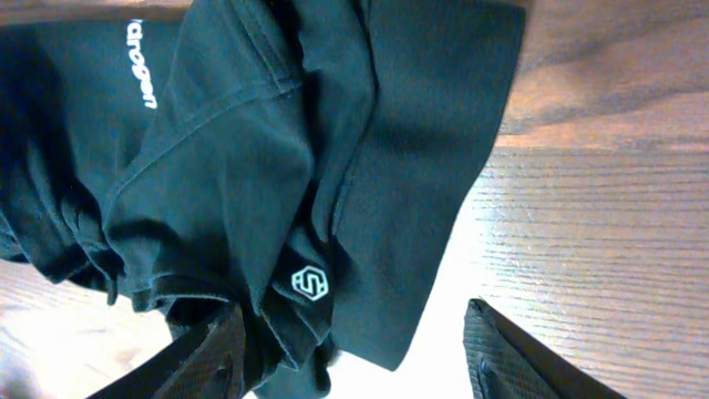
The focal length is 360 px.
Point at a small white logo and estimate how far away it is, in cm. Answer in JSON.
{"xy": [308, 280], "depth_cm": 17.9}
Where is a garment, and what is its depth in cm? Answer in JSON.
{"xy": [247, 143], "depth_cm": 18.4}
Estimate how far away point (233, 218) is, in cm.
18.9
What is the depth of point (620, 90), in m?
0.140
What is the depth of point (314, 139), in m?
0.175
